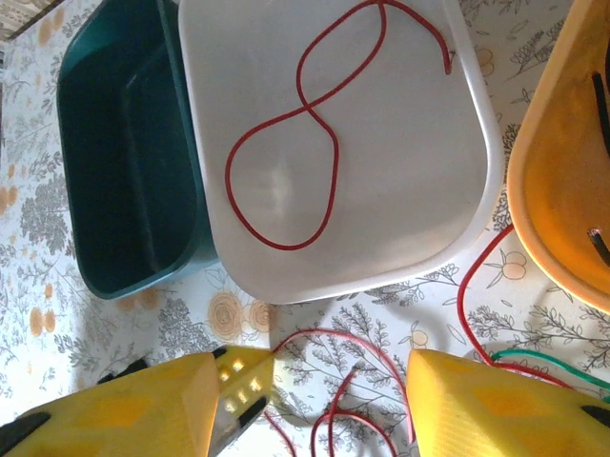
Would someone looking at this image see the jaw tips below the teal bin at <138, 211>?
Yes.
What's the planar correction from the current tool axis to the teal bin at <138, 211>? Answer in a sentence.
Go 16.7 cm to the left and 6.9 cm down.
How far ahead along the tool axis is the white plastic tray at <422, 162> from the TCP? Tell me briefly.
Close to 14.9 cm.
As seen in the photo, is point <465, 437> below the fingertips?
Yes.
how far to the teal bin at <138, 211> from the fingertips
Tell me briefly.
32.6 cm away.
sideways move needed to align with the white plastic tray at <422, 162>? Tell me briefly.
From here, 6.9 cm to the right.
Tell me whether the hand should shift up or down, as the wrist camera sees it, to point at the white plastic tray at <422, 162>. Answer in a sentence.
The answer is up.
